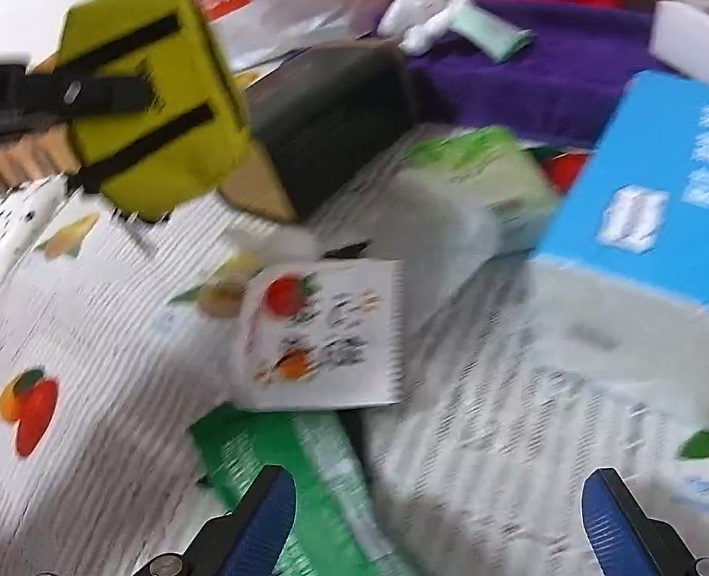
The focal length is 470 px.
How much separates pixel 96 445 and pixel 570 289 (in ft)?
0.71

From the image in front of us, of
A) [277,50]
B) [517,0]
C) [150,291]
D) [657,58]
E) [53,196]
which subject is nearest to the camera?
[150,291]

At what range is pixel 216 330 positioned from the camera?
21.8cm

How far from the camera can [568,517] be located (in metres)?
0.12

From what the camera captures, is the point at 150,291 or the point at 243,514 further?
the point at 150,291

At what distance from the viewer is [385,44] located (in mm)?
260

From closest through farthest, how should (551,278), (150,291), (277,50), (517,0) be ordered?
(551,278)
(150,291)
(517,0)
(277,50)

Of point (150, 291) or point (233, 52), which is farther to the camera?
point (233, 52)

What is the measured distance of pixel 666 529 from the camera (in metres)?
0.07

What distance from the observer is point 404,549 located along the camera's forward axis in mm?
125

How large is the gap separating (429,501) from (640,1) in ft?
1.70

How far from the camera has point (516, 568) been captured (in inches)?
4.38

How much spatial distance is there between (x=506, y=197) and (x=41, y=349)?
0.30 meters

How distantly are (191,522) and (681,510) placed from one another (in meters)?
0.17

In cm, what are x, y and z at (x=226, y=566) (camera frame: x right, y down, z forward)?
(-2.5, 4.9, 7.2)

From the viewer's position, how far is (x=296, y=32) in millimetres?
455

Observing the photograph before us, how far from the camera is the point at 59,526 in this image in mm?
170

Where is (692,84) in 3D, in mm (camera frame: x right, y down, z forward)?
(149, -103, 161)

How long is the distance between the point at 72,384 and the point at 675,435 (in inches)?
11.42

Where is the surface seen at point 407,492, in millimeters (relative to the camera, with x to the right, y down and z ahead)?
(16, 65, 139)

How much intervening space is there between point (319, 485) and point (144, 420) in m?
0.10

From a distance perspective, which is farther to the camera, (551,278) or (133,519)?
(133,519)

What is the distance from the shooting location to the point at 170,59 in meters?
0.17
